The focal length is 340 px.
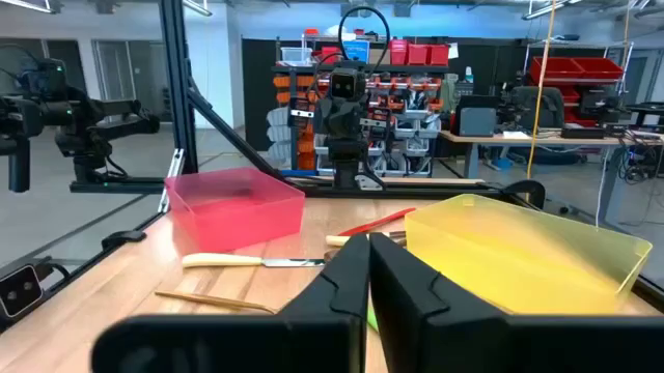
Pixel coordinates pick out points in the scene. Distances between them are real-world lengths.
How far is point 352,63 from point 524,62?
16.211ft

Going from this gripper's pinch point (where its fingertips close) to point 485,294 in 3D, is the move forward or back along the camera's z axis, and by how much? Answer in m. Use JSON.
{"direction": "forward", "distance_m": 0.303}

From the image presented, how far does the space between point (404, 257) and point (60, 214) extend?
3527mm

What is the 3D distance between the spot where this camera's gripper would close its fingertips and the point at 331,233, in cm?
48.4

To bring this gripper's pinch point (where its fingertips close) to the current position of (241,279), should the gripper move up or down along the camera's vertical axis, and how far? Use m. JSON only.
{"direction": "down", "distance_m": 0.102}

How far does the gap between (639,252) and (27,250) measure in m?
3.006

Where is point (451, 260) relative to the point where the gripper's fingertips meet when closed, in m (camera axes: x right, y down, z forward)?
(0.144, 0.077, 0.332)

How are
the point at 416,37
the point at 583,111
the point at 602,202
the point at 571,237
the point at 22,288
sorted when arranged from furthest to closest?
the point at 416,37
the point at 583,111
the point at 602,202
the point at 571,237
the point at 22,288

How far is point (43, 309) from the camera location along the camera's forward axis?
37.6cm

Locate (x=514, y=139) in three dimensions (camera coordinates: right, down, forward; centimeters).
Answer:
(118.0, -32.1, 219.5)

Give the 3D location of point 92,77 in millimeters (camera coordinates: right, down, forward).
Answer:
(-3348, -1544, 4622)

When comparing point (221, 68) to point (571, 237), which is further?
point (221, 68)

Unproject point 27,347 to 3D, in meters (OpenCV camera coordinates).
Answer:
(-0.296, 0.154, 0.322)

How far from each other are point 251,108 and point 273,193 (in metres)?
3.522

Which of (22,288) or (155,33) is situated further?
(155,33)

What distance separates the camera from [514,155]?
3.588m

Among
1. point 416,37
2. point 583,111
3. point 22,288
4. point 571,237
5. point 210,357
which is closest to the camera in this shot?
point 210,357

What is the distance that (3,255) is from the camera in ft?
6.976

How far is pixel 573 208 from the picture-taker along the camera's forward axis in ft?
9.437

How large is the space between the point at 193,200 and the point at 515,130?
104.02 inches

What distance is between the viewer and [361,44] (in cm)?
224.8

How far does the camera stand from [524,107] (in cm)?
273.7

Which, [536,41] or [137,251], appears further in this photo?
[536,41]

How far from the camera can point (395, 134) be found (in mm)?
2267

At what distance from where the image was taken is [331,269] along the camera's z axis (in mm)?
77

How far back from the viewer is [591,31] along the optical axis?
4.634m

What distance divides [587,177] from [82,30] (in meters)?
6.518
